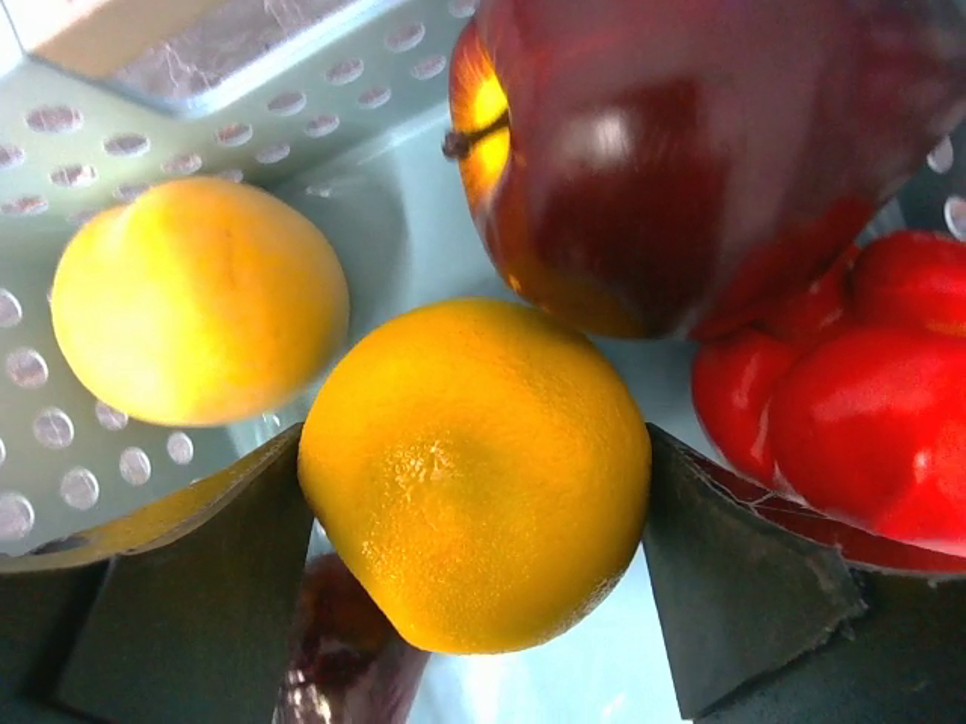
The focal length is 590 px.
In image terms, the vertical direction the red fruit at pixel (910, 275) must move to reach the yellow fruit at pixel (474, 453) is down.
to get centred horizontally in the frame, the red fruit at pixel (910, 275) needs to go left.
To place the yellow fruit at pixel (474, 453) at the red fruit at pixel (910, 275), the robot would have to move it horizontally to the right in the image.
